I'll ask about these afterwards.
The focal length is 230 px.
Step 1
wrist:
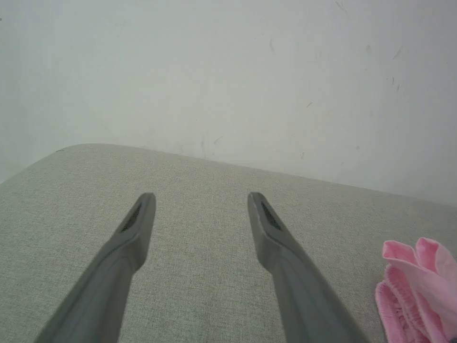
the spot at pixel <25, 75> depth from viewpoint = 54.9 cm
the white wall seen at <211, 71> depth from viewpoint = 53.7 cm
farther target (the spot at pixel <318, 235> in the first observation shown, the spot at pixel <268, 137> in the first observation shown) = the spot at pixel <268, 137> in the first observation shown
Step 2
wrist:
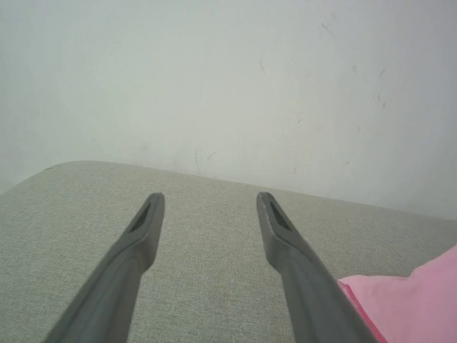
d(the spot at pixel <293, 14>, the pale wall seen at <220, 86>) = 20.8 cm
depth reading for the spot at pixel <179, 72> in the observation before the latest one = 54.0 cm
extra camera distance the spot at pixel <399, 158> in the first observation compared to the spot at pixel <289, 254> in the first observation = 55.0 cm
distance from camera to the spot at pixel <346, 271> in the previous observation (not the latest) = 26.4 cm
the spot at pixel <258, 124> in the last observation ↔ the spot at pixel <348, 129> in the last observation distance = 21.8 cm
